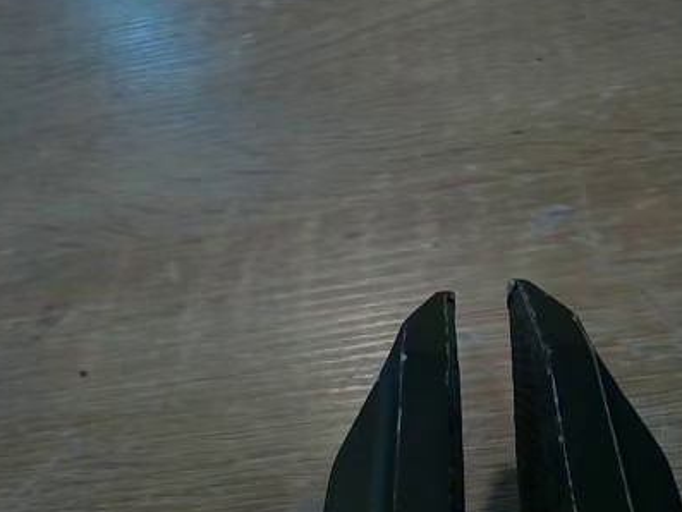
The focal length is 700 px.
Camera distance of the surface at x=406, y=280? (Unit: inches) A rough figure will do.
About 6 inches
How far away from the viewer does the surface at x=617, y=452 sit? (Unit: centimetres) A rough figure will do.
About 7 centimetres
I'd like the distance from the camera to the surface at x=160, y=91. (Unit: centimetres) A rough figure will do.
About 24 centimetres
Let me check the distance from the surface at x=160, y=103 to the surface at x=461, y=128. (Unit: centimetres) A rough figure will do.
About 10 centimetres
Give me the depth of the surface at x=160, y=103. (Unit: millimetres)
About 233 millimetres
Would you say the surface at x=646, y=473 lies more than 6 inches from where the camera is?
Nope
